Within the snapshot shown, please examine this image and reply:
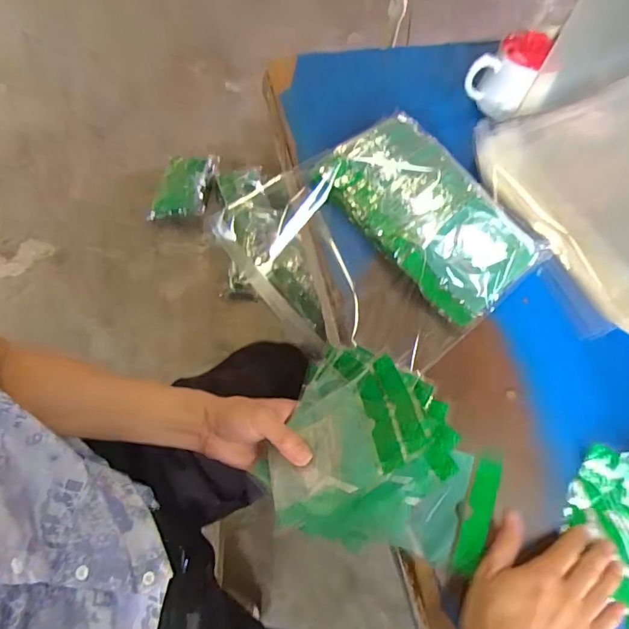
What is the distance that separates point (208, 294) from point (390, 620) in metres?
0.940

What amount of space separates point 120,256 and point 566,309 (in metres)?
1.232

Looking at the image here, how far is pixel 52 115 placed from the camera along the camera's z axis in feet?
5.298

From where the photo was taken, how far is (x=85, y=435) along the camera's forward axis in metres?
0.471

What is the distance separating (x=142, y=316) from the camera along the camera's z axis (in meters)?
1.294

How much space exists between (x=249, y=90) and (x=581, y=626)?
178.7cm

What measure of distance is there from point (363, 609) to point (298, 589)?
154mm

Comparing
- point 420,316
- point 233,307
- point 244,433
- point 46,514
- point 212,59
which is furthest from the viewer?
point 212,59

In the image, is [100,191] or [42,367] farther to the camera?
[100,191]

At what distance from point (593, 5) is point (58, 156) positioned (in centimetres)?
158.5

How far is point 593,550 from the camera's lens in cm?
41.6

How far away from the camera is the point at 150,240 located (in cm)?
141.5

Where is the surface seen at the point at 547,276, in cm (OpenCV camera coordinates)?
(28.3, -4.6, 55.7)

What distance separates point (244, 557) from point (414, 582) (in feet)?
2.424

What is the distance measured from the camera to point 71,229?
1437 mm

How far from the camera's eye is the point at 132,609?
44.1cm

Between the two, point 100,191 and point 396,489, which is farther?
point 100,191

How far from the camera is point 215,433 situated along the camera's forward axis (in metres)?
0.458

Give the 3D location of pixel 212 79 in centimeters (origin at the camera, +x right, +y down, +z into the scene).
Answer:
(-39.0, -89.6, 175.2)

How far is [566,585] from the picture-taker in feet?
1.253

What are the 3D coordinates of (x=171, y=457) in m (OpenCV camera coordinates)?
(-0.168, 0.168, 0.538)

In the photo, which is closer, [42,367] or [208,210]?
[42,367]

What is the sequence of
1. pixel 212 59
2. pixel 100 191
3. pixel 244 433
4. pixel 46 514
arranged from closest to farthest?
pixel 46 514 < pixel 244 433 < pixel 100 191 < pixel 212 59
